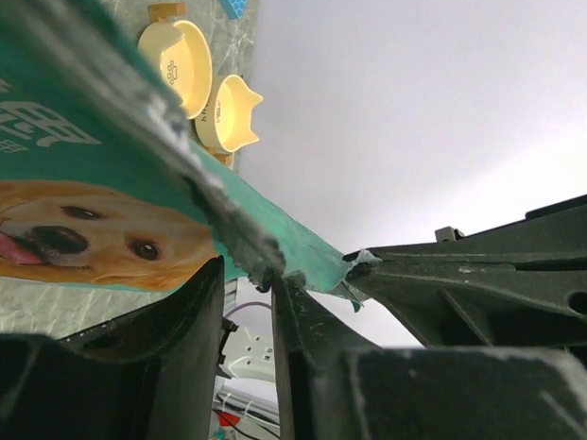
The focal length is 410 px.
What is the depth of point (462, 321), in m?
0.17
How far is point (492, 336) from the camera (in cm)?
16.7
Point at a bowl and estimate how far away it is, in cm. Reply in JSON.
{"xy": [188, 76], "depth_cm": 59.6}
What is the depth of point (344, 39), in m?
0.80
